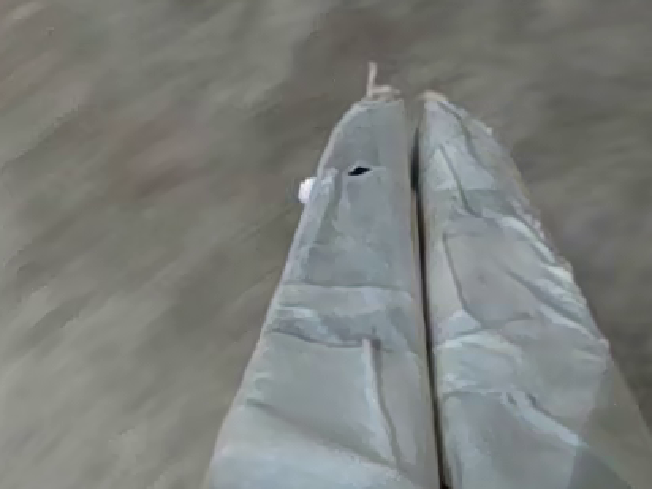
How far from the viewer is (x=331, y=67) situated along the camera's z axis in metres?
0.67

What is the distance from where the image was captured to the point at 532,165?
651 mm

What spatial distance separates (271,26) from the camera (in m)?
0.67

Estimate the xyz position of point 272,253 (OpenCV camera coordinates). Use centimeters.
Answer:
(-3.4, 0.5, 64.5)

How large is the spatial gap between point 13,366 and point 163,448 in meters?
0.11

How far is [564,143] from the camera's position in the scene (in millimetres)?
663

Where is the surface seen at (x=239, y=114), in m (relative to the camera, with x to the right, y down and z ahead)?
(-0.056, -0.085, 0.661)

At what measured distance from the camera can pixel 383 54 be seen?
66.9cm

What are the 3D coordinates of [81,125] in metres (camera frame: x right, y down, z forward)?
(-0.159, -0.077, 0.658)

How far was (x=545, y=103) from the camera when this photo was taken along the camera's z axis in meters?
0.67

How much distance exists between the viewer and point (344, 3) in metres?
0.67

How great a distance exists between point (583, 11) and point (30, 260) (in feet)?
1.30

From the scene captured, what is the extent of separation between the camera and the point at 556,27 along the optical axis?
675 mm

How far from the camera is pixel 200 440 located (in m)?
0.63
